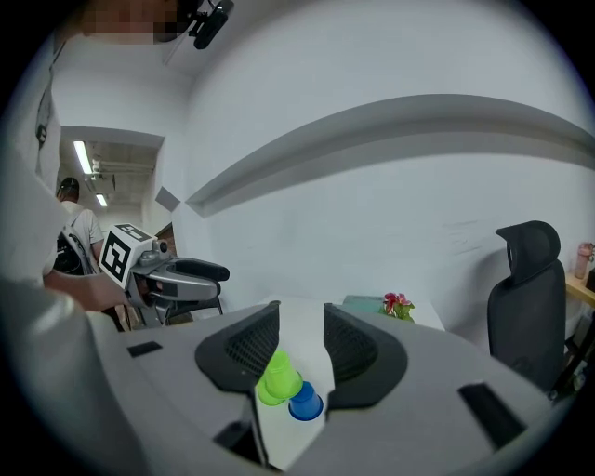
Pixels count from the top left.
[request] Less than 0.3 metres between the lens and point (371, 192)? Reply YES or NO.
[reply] NO
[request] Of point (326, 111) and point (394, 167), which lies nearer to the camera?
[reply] That's point (326, 111).
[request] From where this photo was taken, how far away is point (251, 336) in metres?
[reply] It's about 0.073 metres away.
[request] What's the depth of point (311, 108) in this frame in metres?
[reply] About 0.393 metres from the camera.
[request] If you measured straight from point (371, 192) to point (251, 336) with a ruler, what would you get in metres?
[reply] roughly 0.568 metres
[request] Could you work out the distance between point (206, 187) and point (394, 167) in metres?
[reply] Close to 1.030 metres.
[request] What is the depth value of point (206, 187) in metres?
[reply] I'd estimate 0.791 metres.
